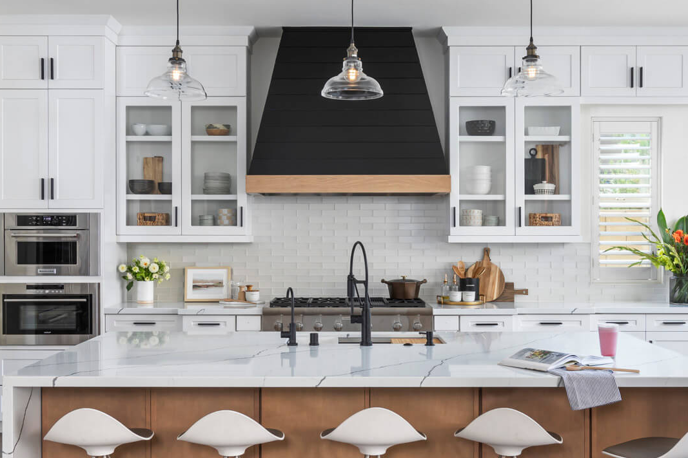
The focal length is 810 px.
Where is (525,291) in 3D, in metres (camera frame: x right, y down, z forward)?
(1.41, 0.49, 6.29)

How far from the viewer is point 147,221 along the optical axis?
6.03 meters

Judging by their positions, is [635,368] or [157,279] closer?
[635,368]

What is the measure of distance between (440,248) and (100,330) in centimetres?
263

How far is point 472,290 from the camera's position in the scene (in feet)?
19.3

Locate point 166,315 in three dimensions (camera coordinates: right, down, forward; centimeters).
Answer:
(-126, 62, 575)

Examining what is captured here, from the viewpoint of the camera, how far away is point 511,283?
20.9 feet

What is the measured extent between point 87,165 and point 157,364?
3008 mm

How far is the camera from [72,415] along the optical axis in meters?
2.89

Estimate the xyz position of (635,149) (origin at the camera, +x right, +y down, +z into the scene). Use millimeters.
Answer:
(2291, -615, 6441)

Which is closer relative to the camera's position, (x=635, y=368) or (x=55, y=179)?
(x=635, y=368)

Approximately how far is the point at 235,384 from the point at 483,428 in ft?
3.01

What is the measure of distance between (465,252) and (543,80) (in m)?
2.86

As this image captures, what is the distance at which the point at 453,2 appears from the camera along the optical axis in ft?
17.9

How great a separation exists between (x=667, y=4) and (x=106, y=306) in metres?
4.34

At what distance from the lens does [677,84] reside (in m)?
6.07

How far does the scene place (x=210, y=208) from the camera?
6.07 m

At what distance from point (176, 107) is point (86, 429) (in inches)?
141

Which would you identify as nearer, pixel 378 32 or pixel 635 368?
pixel 635 368

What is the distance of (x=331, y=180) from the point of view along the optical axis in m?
5.82

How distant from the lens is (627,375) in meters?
2.93
